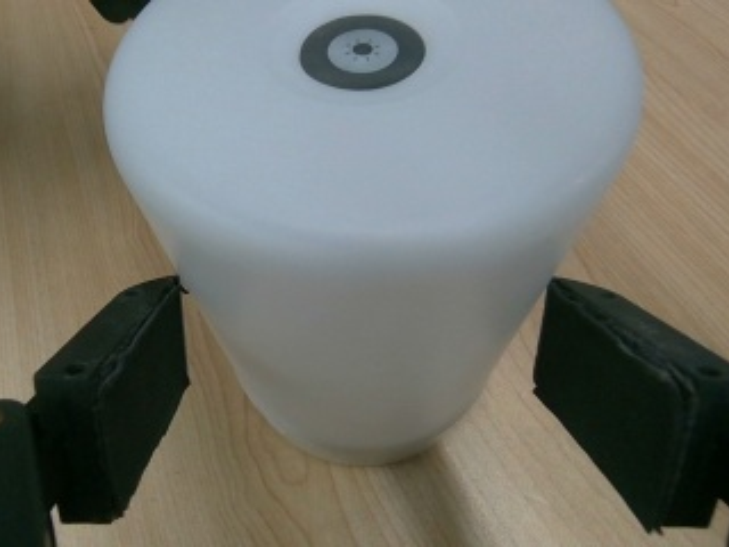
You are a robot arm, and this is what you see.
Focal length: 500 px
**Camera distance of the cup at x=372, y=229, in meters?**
0.059 m

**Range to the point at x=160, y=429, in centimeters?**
8.0 cm

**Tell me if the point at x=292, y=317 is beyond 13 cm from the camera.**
no

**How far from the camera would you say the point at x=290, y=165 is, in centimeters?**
6.3 cm

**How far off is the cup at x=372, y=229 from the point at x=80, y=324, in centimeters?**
16.8 cm

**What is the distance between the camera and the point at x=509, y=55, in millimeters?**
71 mm

